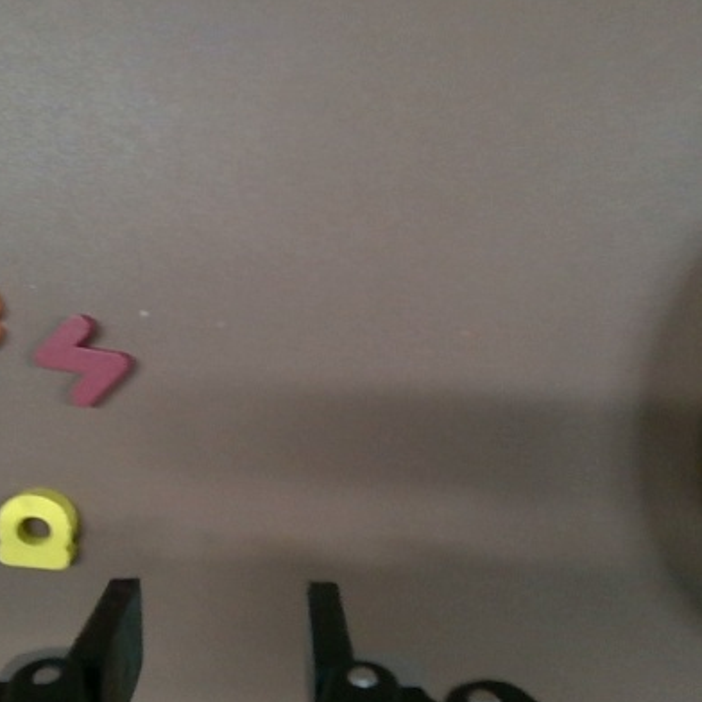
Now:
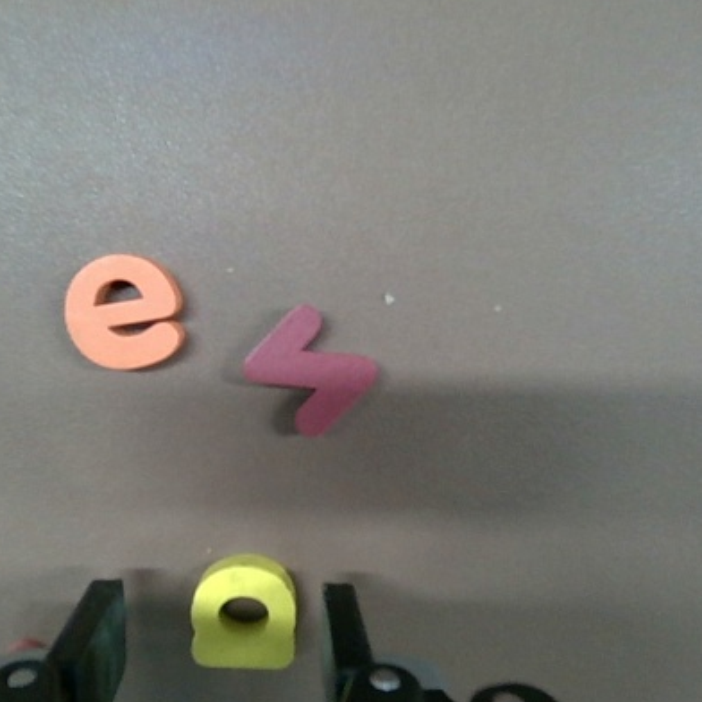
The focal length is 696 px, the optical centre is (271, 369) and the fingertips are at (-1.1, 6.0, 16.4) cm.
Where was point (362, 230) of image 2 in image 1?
[126, 263]
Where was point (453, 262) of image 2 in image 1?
[191, 290]
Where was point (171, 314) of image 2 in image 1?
out of view
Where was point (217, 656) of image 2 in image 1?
[15, 558]
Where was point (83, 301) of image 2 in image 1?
out of view
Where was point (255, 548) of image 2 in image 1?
[46, 484]
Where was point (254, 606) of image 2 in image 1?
[41, 525]
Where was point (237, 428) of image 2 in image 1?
[32, 398]
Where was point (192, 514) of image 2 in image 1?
[1, 457]
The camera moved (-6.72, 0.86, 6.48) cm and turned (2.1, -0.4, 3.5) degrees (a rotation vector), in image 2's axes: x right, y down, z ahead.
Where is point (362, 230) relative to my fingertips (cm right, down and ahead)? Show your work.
Same point in image 1: (126, 263)
Lens distortion: small
Corrected for the turn = (126, 263) rotated by (-2.1, 0.4, -3.5) degrees = (126, 298)
Parallax in x = 126 - 362 = -236 px
Pixels from centre = 126 - 271 = -145 px
Depth = (focal length * move right - pixels from centre * move ahead) / parallax = (696 * (-6.72) - (-145) * 6.48) / (-236) = (-4677.12 - (-939.6)) / (-236) = -3737.52 / (-236) = 15.8 cm
Right of the camera = (x - centre x) * depth / focal length = (362 - 271) * 15.8 / 696 = 2.1 cm
Down from the camera = (y - centre y) * depth / focal length = (230 - 369) * 15.8 / 696 = -3.2 cm
Offset = (right, down, depth) - fingertips = (2.1, -3.2, 15.8) - (-1.1, 6.0, 16.4) = (3.2, -9.2, -0.6) cm
Between the fingers? no
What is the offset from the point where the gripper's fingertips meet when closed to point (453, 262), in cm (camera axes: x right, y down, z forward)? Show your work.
Same point in image 1: (191, 290)
Lens distortion: small
Corrected for the turn = (191, 290) rotated by (-2.1, 0.4, -3.5) degrees = (192, 321)
Parallax in x = 192 - 453 = -261 px
Pixels from centre = 192 - 271 = -79 px
Depth = (focal length * move right - pixels from centre * move ahead) / parallax = (696 * (-6.72) - (-79) * 6.48) / (-261) = (-4677.12 - (-511.92)) / (-261) = -4165.2 / (-261) = 16.0 cm
Right of the camera = (x - centre x) * depth / focal length = (453 - 271) * 16.0 / 696 = 4.2 cm
Down from the camera = (y - centre y) * depth / focal length = (262 - 369) * 16.0 / 696 = -2.5 cm
Offset = (right, down, depth) - fingertips = (4.2, -2.5, 16.0) - (-1.1, 6.0, 16.4) = (5.3, -8.5, -0.4) cm
Between the fingers? no
